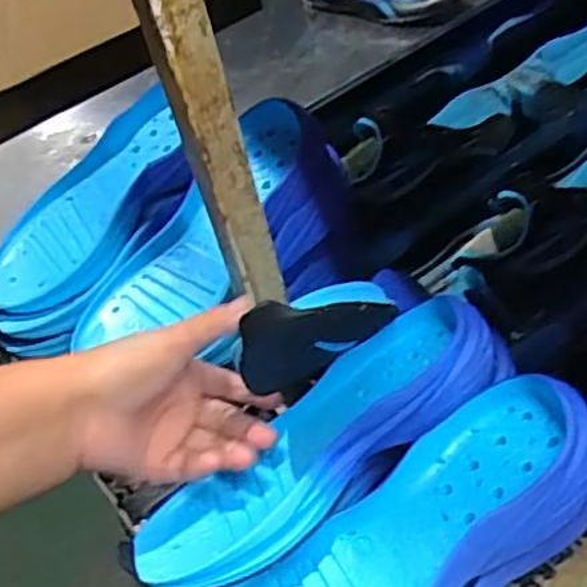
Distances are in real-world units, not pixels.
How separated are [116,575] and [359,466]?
97.1 centimetres

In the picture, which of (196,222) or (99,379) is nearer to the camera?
(99,379)

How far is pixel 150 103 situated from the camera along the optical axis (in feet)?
2.022

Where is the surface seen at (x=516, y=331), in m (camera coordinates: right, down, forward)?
(0.188, 0.032, 0.639)

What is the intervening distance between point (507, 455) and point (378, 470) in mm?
72

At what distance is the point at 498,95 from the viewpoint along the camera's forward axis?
2.874 feet

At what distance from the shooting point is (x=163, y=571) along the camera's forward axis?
0.422m

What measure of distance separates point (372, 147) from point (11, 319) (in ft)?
1.258

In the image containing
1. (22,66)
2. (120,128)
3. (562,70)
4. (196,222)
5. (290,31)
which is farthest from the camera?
(22,66)

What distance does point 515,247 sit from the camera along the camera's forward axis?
65.0cm

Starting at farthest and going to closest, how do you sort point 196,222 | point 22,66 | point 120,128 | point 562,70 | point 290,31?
point 22,66
point 290,31
point 562,70
point 120,128
point 196,222

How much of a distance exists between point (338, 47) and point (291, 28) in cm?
10.4

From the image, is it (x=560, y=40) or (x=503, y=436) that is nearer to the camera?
(x=503, y=436)

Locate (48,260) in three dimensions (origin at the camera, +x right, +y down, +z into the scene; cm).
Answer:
(-19.1, -2.6, 61.6)

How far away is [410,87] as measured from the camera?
35.98 inches

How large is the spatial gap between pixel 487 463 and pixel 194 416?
0.594 feet

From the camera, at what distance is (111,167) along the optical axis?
2.036 ft

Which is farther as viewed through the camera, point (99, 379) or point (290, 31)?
point (290, 31)

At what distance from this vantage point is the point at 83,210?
0.622 m

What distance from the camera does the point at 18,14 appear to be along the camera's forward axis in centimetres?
117.7

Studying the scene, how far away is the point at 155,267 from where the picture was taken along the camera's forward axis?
56.9cm

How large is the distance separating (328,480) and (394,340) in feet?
0.329

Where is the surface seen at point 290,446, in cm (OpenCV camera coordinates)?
(-0.2, 9.4, 47.6)
